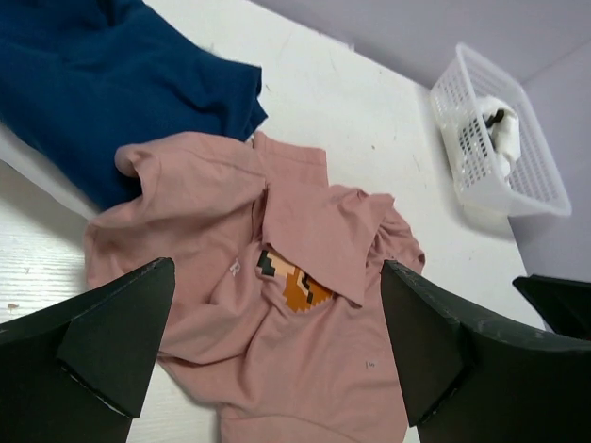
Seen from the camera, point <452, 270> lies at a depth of 0.625 m.
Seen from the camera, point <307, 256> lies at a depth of 0.425 m.
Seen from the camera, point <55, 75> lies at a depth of 0.269 m.
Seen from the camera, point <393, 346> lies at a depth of 0.130 m.
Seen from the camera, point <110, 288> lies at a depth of 0.107 m.
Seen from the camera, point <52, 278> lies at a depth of 0.306 m.
